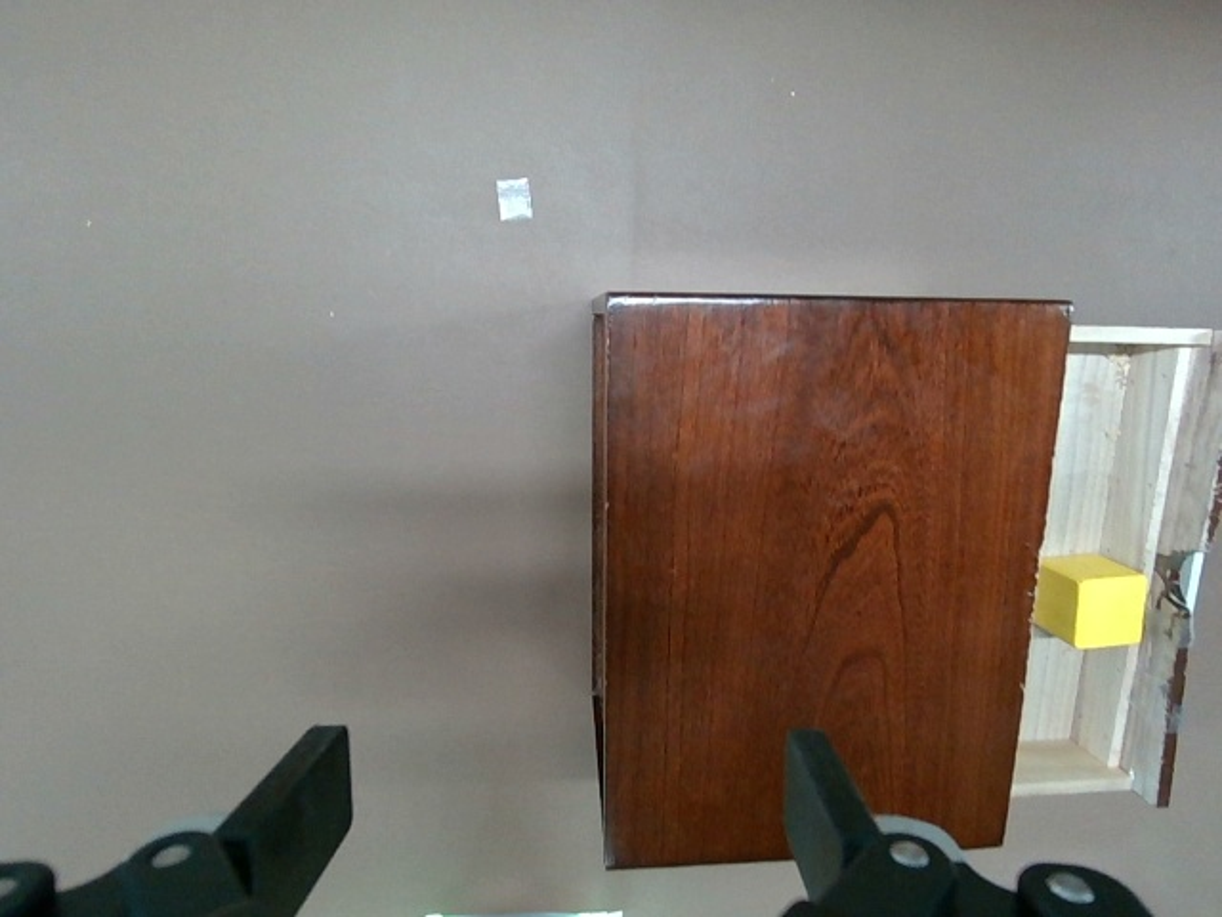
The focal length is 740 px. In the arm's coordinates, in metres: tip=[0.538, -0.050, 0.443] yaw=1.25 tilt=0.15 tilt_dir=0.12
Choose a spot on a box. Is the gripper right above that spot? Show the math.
Box: pixel (821, 575)
Going straight down, the gripper lands at: (568, 421)
Offset right in the picture: about 0.142 m
Offset up in the picture: about -0.059 m
Picture right, in the arm's axes = (cos(yaw), sin(yaw)) = (cos(1.25), sin(1.25)) = (0.315, 0.949)
Picture up, in the arm's axes = (-sin(yaw), cos(yaw)) = (-0.949, 0.315)
Move = offset right * picture right + offset up * picture up = 0.142 * (0.315, 0.949) + (-0.059) * (-0.949, 0.315) = (0.101, 0.116) m
Target = tip + move = (0.538, -0.050) + (0.101, 0.116) = (0.639, 0.066) m
Length of the move = sqrt(0.101^2 + 0.116^2) = 0.154 m
Lined up (within 0.02 m)? 0.154 >= 0.02, so no
